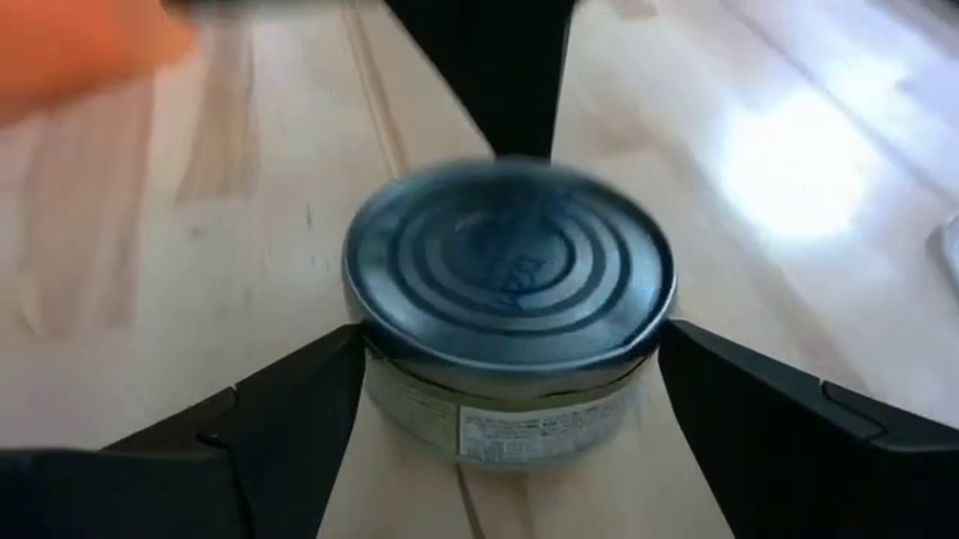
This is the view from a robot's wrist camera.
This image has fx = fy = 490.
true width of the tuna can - 3 inches.
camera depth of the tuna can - 4 inches.
